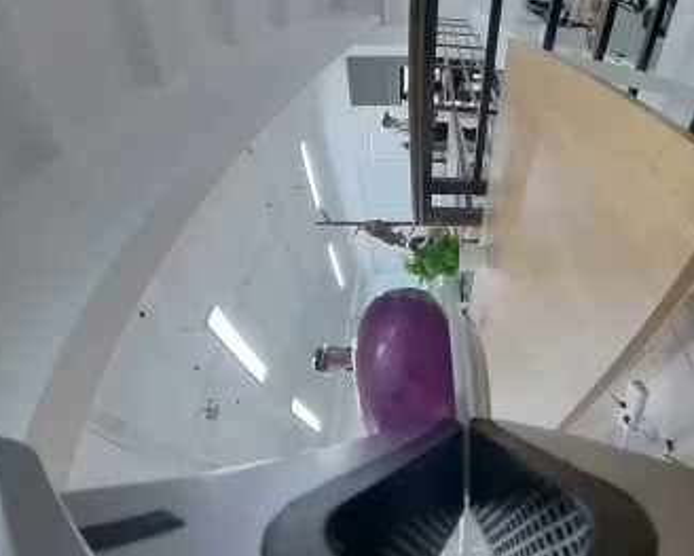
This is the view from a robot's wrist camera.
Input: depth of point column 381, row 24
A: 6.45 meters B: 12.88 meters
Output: A: 6.45 meters
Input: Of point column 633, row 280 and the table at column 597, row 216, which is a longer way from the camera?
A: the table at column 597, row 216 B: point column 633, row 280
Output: A: the table at column 597, row 216
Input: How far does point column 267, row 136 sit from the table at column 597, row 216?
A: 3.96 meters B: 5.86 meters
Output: B: 5.86 meters
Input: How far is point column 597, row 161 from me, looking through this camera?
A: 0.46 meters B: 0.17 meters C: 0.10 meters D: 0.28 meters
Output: D: 0.28 meters
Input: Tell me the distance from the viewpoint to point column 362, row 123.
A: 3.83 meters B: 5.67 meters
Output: B: 5.67 meters
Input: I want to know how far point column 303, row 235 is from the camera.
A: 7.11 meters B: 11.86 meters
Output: A: 7.11 meters
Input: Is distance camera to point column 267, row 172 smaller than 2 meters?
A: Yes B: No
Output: B: No
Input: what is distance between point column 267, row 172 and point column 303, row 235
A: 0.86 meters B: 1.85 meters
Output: B: 1.85 meters
